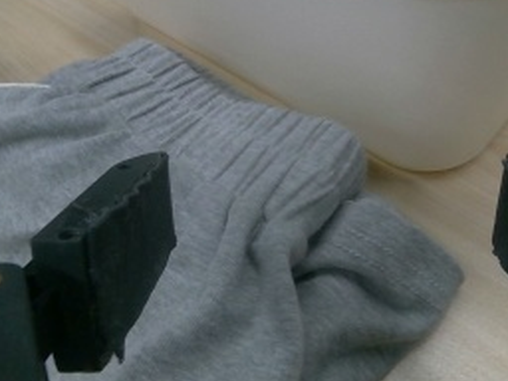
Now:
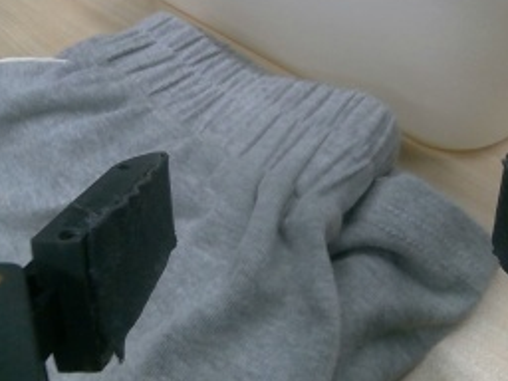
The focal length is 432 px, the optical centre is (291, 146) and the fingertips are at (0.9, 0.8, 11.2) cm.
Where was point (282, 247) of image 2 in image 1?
[250, 269]
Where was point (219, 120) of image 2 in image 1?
[194, 145]
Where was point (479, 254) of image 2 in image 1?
[439, 274]
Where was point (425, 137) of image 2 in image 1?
[393, 159]
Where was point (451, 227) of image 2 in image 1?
[412, 248]
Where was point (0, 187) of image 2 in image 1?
out of view
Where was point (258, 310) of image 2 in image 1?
[226, 331]
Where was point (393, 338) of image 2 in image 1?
[357, 355]
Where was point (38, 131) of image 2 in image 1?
[20, 156]
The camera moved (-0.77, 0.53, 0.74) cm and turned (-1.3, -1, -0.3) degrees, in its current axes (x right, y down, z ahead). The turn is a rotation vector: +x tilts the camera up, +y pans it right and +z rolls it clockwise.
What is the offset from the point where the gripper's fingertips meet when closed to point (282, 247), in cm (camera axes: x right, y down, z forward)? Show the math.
Match in image 1: (250, 269)
Lens distortion: small
With the camera's turn undone = (250, 269) rotated by (1.3, 1, 0.3) degrees = (257, 258)
Parallax in x = 257 - 282 = -25 px
Pixels from centre = 257 - 291 = -34 px
Depth = (focal length * move right - pixels from centre * move ahead) / parallax = (432 * (-0.77) - (-34) * 0.74) / (-25) = (-332.64 - (-25.16)) / (-25) = -307.48 / (-25) = 12.3 cm
Right of the camera = (x - centre x) * depth / focal length = (282 - 291) * 12.3 / 432 = -0.3 cm
Down from the camera = (y - centre y) * depth / focal length = (247 - 146) * 12.3 / 432 = 2.9 cm
Offset = (right, down, depth) - fingertips = (-0.3, 2.9, 12.3) - (0.9, 0.8, 11.2) = (-1.2, 2.1, 1.1) cm
Would closing now pinch that exact spot? no
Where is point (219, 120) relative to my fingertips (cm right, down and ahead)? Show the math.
Match in image 1: (194, 145)
Lens distortion: small
With the camera's turn undone = (194, 145) rotated by (1.3, 1, 0.3) degrees = (202, 135)
Parallax in x = 202 - 219 = -17 px
Pixels from centre = 202 - 291 = -89 px
Depth = (focal length * move right - pixels from centre * move ahead) / parallax = (432 * (-0.77) - (-89) * 0.74) / (-17) = (-332.64 - (-65.86)) / (-17) = -266.78 / (-17) = 15.7 cm
Right of the camera = (x - centre x) * depth / focal length = (219 - 291) * 15.7 / 432 = -2.6 cm
Down from the camera = (y - centre y) * depth / focal length = (120 - 146) * 15.7 / 432 = -0.9 cm
Offset = (right, down, depth) - fingertips = (-2.6, -0.9, 15.7) - (0.9, 0.8, 11.2) = (-3.5, -1.7, 4.5) cm
Would closing now pinch that exact spot? no
